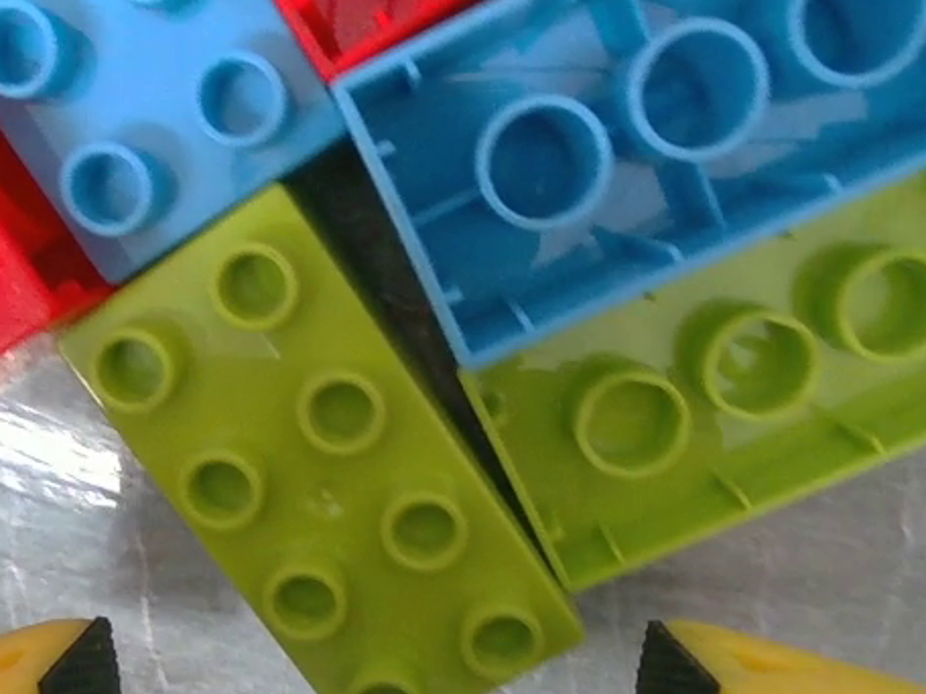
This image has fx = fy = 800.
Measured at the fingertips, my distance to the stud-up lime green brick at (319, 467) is 2.4 cm.
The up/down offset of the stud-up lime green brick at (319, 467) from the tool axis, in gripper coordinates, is 2.3 cm up.
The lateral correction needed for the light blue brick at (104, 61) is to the left.
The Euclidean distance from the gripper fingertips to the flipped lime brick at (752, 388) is 5.5 cm.
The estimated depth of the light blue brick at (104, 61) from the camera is 8.1 cm.
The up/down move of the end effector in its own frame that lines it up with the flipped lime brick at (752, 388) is 2.8 cm up.
